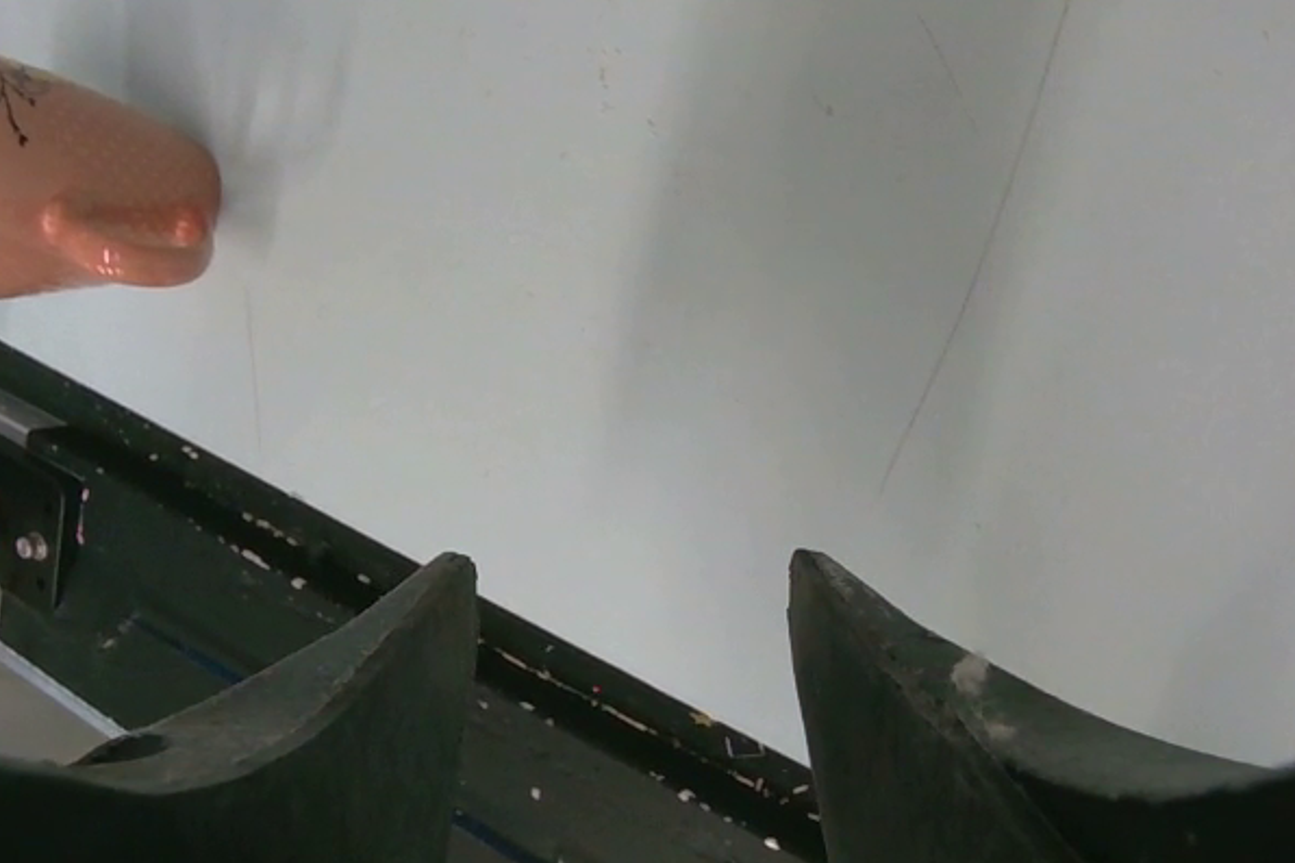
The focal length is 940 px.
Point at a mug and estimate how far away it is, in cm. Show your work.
Position in the image: (9, 188)
Edge pixels: (21, 64), (21, 294)
Span in the image = 294 − 64 = 230 px
True span ≈ 7.3 cm
Distance from the camera = focal length × true span ÷ span in the image = 940 × 7.3 ÷ 230 = 29.8 cm
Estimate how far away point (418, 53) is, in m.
0.32
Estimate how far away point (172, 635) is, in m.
0.42
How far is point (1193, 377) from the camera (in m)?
0.24
